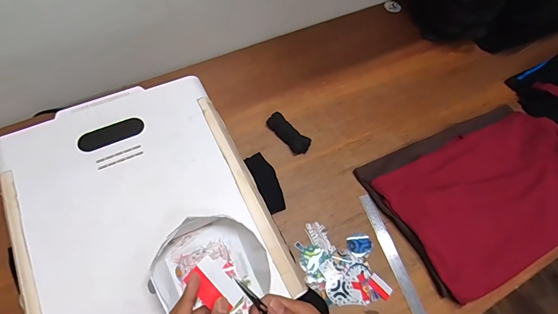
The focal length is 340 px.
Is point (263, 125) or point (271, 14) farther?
point (271, 14)

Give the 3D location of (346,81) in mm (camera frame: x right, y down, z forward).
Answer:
(198, -222, 1006)

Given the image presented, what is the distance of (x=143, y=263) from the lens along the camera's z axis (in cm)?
55.6

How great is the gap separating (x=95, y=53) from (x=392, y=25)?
37.26 inches

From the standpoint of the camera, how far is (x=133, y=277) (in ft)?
1.80

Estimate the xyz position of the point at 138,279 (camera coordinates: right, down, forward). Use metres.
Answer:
(-0.224, 0.196, 0.548)

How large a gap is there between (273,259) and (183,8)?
0.80 meters

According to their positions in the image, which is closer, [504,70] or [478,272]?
[478,272]

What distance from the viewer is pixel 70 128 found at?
667mm

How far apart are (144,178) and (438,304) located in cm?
66.0

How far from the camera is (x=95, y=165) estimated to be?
2.093 feet

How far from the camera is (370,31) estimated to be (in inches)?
42.17

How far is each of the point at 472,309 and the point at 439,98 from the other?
1.928ft

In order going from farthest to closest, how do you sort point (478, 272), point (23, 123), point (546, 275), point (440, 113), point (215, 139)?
point (546, 275), point (440, 113), point (23, 123), point (478, 272), point (215, 139)

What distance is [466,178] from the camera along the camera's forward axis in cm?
86.7

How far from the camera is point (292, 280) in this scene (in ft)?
1.88

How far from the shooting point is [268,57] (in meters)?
1.01

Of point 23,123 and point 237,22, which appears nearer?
point 23,123

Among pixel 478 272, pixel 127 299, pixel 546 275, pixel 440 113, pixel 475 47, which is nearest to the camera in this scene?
pixel 127 299

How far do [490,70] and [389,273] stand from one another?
0.76 meters

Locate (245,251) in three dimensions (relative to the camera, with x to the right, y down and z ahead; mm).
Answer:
(-57, 160, 580)

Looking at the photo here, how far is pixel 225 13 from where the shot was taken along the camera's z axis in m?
1.02

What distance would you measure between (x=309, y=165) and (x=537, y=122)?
0.66 m
